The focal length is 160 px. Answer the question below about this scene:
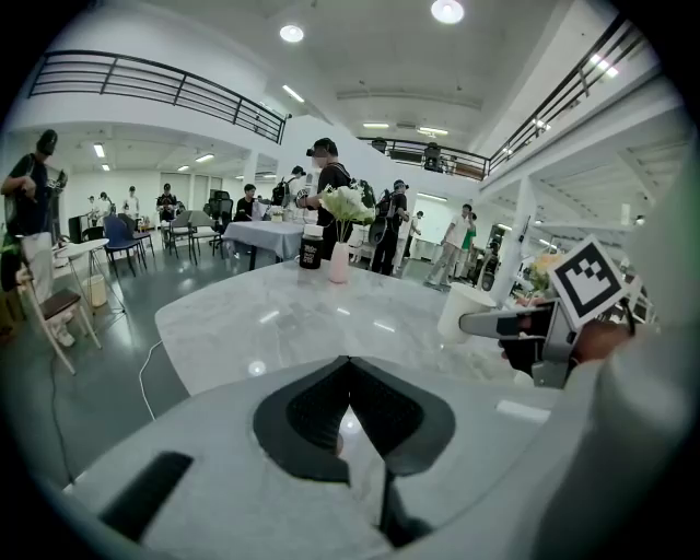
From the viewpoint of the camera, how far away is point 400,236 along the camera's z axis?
3.352m

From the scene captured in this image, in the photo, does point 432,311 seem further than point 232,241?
No

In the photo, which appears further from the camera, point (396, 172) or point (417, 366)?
point (396, 172)

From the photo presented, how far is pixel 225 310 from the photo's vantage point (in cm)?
28.8

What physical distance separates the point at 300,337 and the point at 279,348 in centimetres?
4.3

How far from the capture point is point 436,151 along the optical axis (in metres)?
3.959

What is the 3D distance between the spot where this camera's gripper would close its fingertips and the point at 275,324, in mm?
234

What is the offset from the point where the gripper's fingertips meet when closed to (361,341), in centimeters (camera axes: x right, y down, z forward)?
(1.3, 6.8, 18.2)

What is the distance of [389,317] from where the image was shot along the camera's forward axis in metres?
0.387

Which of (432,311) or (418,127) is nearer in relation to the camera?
(432,311)

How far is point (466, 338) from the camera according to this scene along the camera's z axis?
203mm

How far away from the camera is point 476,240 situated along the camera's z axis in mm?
4569

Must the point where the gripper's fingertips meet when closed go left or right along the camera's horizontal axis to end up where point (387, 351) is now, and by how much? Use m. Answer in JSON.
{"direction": "right", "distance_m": 0.059}

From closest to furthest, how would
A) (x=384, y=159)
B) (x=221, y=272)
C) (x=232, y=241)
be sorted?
1. (x=232, y=241)
2. (x=221, y=272)
3. (x=384, y=159)

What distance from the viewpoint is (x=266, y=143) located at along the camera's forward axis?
133.43 inches

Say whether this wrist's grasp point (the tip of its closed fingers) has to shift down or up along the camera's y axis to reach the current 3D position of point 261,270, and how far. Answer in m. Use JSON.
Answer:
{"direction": "up", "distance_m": 0.070}

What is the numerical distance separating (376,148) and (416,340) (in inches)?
238.73

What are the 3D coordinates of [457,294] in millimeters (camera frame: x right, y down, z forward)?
(146, 26, 202)

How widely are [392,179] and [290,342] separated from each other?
3900 millimetres

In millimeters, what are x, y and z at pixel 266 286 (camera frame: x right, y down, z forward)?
(-225, 27, 417)

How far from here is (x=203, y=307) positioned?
0.273 meters

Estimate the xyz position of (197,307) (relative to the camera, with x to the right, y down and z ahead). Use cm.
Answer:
(-31.2, 6.6, 26.5)

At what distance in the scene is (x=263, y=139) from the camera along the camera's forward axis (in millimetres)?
3257

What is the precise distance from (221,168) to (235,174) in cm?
47.4

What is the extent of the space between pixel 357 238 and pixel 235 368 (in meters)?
3.470

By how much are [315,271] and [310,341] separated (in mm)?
343

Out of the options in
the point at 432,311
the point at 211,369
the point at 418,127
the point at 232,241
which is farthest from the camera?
the point at 418,127
